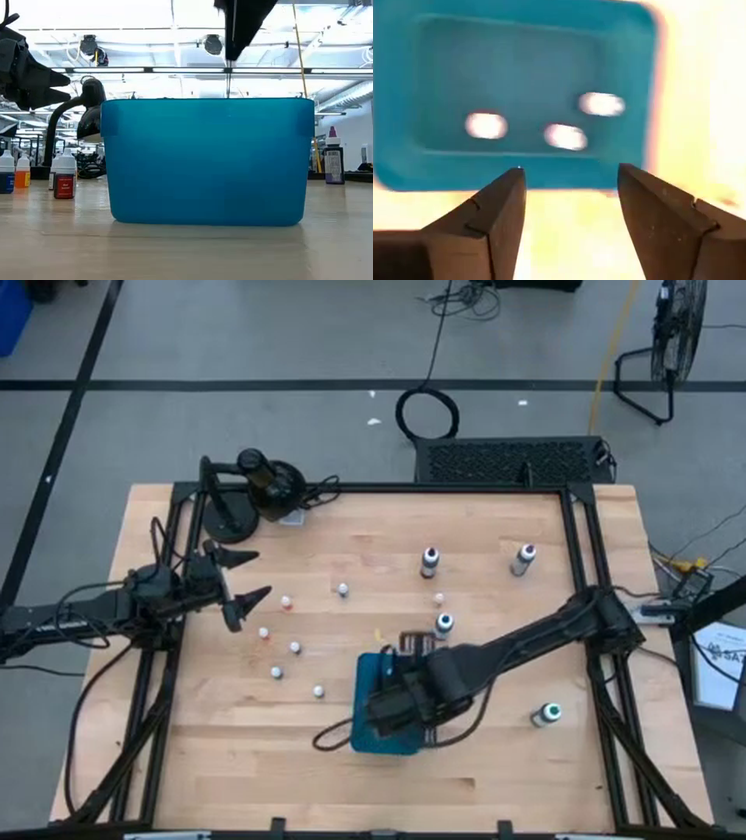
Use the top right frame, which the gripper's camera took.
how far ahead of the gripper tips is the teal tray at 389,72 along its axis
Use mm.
115 millimetres
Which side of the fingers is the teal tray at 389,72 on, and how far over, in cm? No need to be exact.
13 centimetres left
